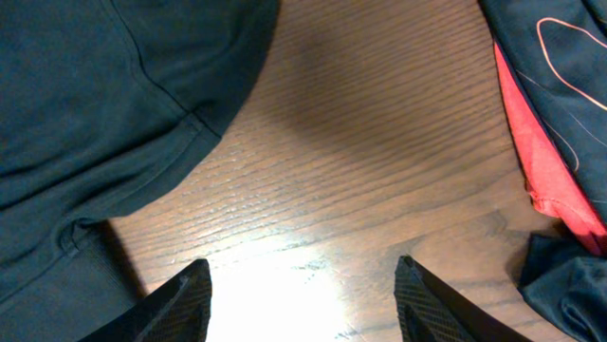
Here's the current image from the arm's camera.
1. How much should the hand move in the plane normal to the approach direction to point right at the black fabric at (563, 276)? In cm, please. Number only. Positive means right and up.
(16.9, -7.3)
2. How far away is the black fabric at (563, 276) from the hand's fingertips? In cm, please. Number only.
20.1
